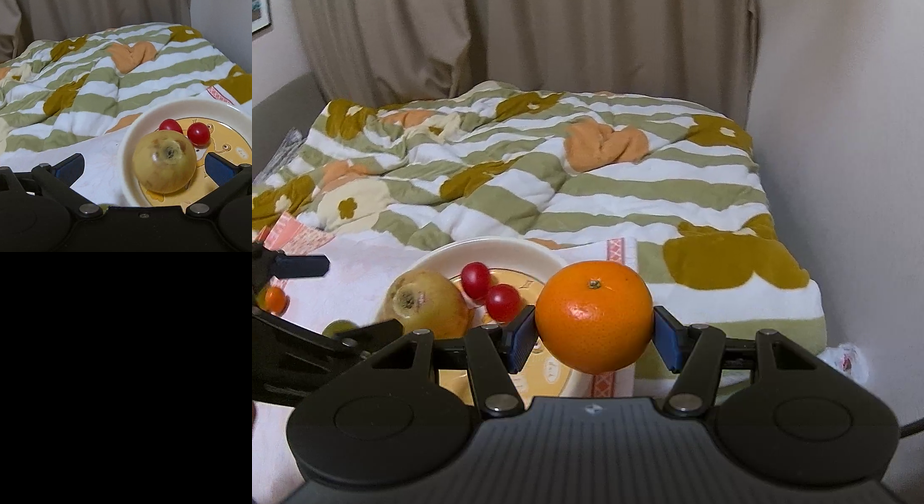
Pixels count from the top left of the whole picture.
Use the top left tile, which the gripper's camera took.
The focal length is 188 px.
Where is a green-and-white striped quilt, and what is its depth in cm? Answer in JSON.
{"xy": [99, 78], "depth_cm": 64.0}
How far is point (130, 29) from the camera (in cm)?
104.9
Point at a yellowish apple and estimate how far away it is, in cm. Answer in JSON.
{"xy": [164, 162], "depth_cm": 17.8}
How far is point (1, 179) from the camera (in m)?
0.074
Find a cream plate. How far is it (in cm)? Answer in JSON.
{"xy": [240, 113], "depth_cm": 24.9}
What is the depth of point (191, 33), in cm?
93.7
